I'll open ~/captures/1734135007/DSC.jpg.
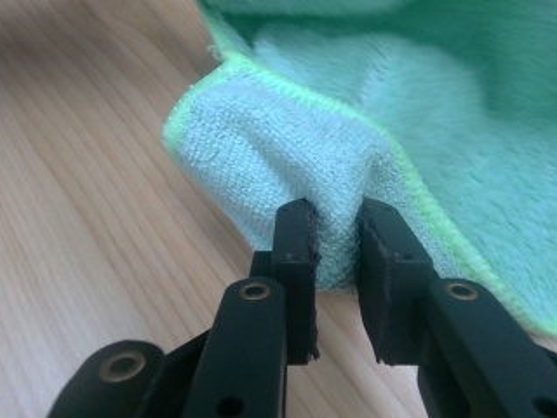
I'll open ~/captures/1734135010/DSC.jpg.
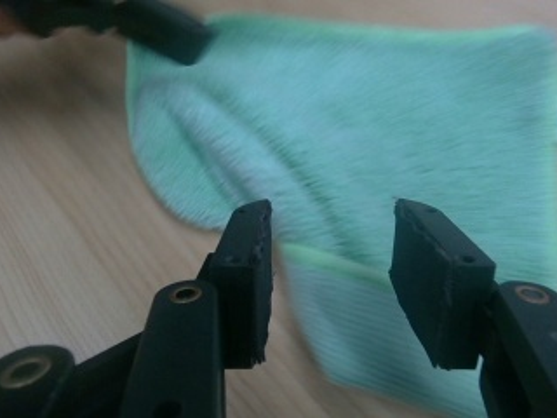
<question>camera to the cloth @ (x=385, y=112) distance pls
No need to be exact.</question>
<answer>about 20cm</answer>
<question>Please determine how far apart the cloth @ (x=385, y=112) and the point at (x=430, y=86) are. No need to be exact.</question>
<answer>about 3cm</answer>
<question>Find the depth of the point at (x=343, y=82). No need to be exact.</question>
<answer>about 21cm</answer>
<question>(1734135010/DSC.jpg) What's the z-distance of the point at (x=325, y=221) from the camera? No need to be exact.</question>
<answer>about 18cm</answer>
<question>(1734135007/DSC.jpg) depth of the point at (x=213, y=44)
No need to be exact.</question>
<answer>about 20cm</answer>
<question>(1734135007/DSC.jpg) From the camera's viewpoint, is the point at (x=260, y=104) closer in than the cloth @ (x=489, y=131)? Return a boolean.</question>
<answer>true</answer>
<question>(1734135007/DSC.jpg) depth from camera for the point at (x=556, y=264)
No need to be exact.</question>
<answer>about 13cm</answer>
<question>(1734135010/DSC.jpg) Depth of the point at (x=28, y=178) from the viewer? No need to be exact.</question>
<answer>about 21cm</answer>
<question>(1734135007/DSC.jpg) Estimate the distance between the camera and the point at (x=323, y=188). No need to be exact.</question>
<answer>about 9cm</answer>
